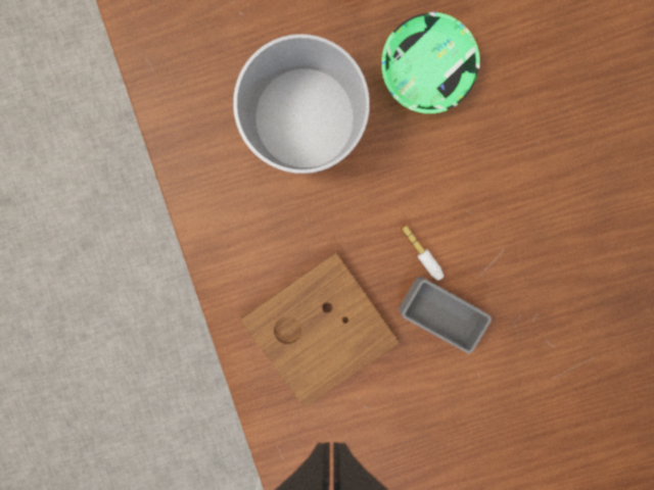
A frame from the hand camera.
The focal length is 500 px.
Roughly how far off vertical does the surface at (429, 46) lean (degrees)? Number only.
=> 90
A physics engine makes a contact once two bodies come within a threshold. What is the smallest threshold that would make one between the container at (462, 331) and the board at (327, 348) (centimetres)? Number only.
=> 1.6
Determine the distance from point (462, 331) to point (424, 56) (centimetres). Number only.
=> 24.6
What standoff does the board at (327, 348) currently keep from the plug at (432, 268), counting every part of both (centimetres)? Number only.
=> 5.7
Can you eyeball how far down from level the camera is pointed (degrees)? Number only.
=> 85
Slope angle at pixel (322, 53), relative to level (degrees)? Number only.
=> 86
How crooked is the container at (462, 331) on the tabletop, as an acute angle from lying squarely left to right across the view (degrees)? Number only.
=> 29
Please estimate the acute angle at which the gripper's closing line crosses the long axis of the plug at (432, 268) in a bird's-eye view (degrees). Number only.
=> 54
